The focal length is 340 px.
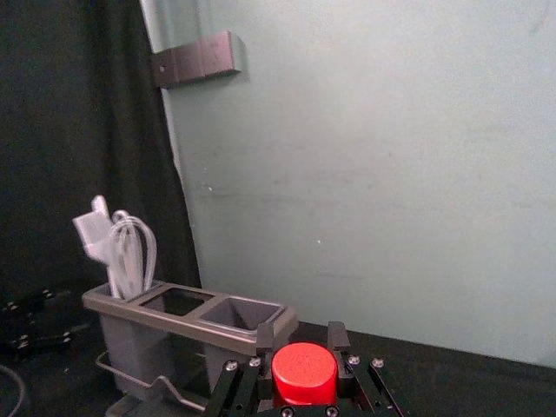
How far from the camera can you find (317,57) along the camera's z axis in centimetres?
74.8

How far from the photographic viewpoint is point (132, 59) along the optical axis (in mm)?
899

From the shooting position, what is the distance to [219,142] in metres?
0.923

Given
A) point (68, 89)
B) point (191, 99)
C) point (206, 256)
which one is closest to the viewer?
point (68, 89)

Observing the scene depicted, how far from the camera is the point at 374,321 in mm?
837

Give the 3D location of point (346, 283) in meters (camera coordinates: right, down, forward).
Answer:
(0.171, 0.185, 0.849)

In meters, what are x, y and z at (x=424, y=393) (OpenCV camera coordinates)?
(0.171, 0.215, 0.395)

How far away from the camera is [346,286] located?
0.850 m

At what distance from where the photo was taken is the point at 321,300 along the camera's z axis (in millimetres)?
892

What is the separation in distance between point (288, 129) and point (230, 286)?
49.9cm

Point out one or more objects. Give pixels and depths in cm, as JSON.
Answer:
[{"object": "red cap", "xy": [305, 373], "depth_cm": 13.2}]

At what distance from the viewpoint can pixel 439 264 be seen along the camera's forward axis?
2.410ft

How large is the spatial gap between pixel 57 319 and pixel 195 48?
69.1cm

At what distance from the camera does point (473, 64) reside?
2.041 ft

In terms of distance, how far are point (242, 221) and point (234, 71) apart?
389mm

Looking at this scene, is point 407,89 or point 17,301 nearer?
point 17,301

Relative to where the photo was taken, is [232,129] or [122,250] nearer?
[122,250]

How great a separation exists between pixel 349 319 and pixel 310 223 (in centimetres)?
26.5
